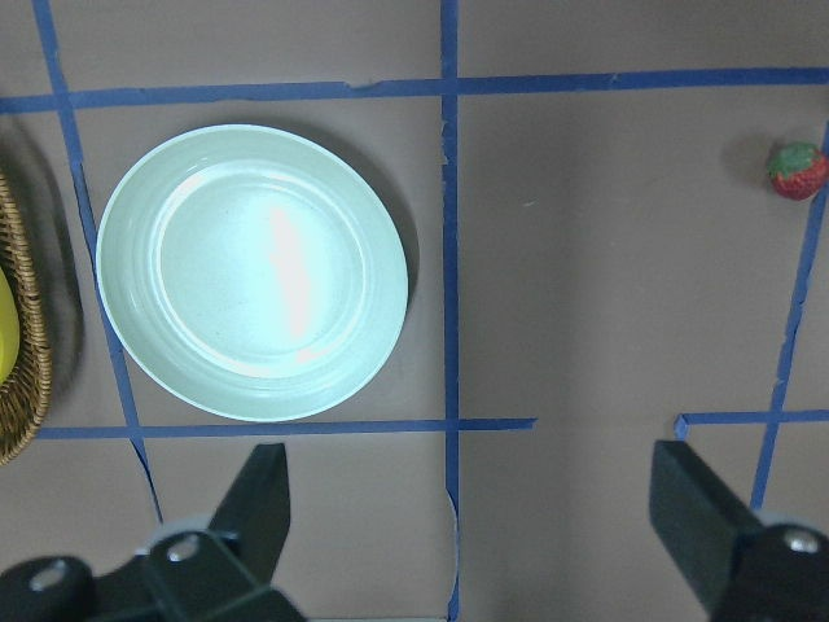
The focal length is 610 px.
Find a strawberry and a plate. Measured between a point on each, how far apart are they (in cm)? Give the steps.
Strawberry: at (798, 167), depth ~ 35.5 cm
Plate: at (251, 262), depth ~ 39.9 cm
Difference in the image plane ~ 33.8 cm
Depth difference = 39.9 - 35.5 = 4.4 cm
Straight-line distance = sqrt(difference in the image plane**2 + depth difference**2) = sqrt(33.8**2 + 4.4**2) = 34.1 cm
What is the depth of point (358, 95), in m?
0.368
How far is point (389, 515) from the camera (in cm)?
47.9
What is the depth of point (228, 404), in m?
0.421
